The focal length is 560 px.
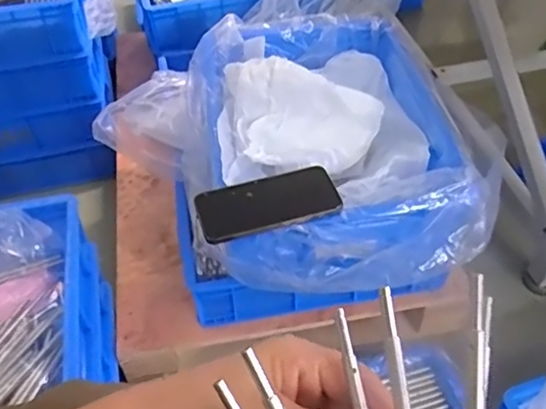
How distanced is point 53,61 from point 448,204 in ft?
2.43

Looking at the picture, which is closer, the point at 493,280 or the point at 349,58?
the point at 349,58

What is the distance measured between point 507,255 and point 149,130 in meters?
0.70

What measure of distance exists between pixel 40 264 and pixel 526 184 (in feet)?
2.63

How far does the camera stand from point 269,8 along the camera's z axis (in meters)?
1.09

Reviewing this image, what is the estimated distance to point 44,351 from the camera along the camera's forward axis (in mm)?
679

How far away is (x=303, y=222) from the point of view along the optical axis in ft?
2.12

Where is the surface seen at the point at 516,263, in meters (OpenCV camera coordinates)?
(0.455, 0.110, 1.057)

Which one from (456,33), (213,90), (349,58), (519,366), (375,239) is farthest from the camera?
(456,33)

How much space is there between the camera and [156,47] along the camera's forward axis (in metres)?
1.17

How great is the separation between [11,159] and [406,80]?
0.79 m

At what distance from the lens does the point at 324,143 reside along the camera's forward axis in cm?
75.8

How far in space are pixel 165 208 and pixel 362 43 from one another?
455mm

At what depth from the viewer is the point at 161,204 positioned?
1.04 meters

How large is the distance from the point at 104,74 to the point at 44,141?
0.18 m

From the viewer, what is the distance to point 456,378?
0.81 m

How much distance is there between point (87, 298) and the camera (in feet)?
2.50

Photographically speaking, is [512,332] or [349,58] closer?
[349,58]

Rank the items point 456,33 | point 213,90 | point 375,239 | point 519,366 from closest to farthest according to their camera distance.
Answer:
point 375,239 → point 213,90 → point 519,366 → point 456,33

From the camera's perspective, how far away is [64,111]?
1085 mm

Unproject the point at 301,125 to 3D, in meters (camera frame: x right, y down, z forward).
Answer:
(0.038, -0.106, 0.753)

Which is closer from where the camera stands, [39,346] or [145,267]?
[39,346]

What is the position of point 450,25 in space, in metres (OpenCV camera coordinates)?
(0.605, -0.612, 1.922)
